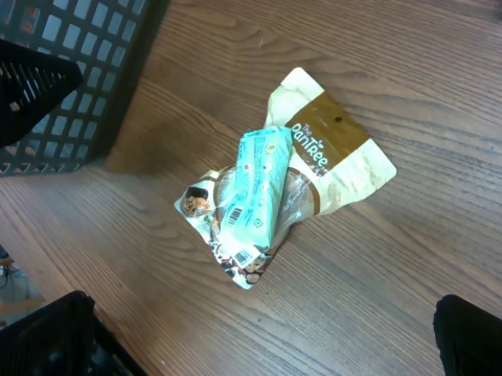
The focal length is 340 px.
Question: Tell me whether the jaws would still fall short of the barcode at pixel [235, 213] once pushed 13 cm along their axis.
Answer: Yes

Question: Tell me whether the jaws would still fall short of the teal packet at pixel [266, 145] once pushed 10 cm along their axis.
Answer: Yes

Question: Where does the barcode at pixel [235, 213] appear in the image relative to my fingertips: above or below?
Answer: In the image, the barcode at pixel [235, 213] is above the fingertips.

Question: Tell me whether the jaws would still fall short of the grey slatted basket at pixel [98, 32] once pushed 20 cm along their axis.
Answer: Yes

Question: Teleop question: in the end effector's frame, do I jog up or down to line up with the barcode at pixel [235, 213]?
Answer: For pointing at the barcode at pixel [235, 213], the required vertical shift in gripper coordinates is down.

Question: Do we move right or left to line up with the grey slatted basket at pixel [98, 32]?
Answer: Left!

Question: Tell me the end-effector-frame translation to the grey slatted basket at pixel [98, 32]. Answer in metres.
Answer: It's 0.218 m left, 0.072 m up and 0.383 m forward.

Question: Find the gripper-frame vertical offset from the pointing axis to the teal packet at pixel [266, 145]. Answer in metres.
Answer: In the gripper's own frame, the vertical correction needed to align with the teal packet at pixel [266, 145] is 0.033 m down.

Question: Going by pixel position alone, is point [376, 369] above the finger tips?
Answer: No.

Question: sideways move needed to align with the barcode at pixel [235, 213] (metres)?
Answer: Looks like 0.042 m left.

